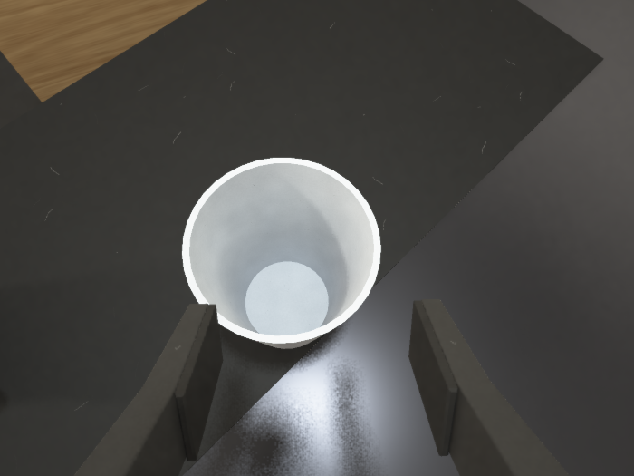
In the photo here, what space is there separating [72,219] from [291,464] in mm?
222

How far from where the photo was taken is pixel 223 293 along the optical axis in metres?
0.24

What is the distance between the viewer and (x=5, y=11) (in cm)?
55.2

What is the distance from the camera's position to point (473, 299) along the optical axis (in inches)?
12.14

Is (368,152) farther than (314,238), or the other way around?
(368,152)

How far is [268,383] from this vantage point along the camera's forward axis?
11.05 inches

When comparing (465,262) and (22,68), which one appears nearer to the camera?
(465,262)

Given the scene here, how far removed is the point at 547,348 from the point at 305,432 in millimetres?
168

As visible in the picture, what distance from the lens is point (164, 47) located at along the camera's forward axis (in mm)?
376

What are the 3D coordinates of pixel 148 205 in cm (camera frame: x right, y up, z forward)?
(-12.1, 2.4, 32.2)

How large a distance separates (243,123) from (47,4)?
413 millimetres

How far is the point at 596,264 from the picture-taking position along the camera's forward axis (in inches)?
12.68

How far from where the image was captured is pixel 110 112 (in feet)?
1.15

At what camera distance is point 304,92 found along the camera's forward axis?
0.36 m

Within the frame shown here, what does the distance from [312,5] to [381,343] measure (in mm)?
301

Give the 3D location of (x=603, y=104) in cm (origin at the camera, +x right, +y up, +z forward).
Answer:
(24.0, 11.2, 37.6)

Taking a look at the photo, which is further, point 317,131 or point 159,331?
point 317,131

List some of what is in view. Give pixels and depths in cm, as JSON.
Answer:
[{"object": "cup", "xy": [282, 250], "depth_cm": 29.2}]
